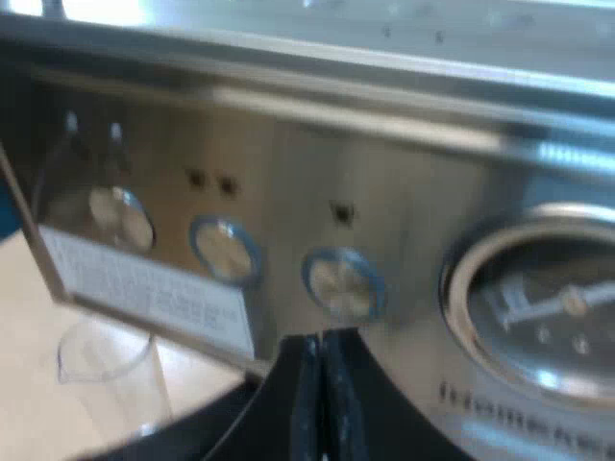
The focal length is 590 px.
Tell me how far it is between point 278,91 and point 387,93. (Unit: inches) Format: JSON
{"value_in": 0.8}
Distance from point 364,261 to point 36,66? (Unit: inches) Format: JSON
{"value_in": 3.3}
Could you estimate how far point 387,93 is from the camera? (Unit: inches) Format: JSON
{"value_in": 3.8}
